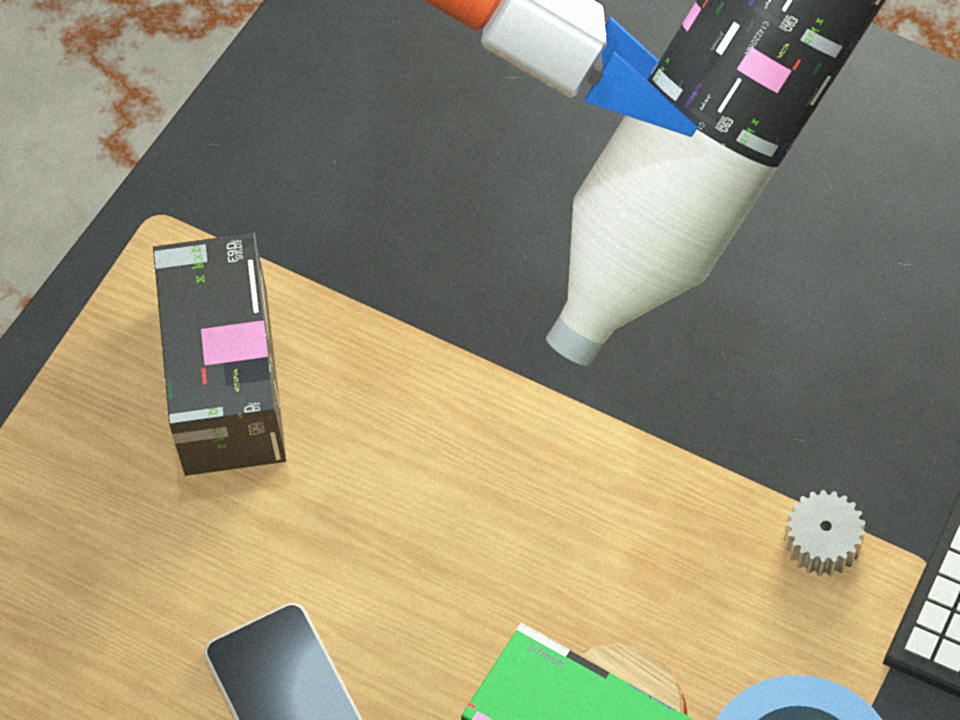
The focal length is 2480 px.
**Give the depth of the box located at (218, 354) relative to the camera.
[1] 97 centimetres
[2] 60 centimetres
[3] 256 centimetres
[4] 157 centimetres**
4

**Give the depth of the gear located at (824, 533) relative to the camera.
[1] 156 centimetres
[2] 285 centimetres**
1

**Give the depth of the bottle located at (708, 177) relative to the camera.
[1] 136 centimetres
[2] 71 centimetres**
1

**Give the depth of point (173, 371) relative to the camera.
[1] 103 centimetres
[2] 157 centimetres**
2

**Give the depth of point (866, 455) relative to the camera.
[1] 62 centimetres
[2] 38 centimetres
[3] 161 centimetres
[4] 100 centimetres**
3

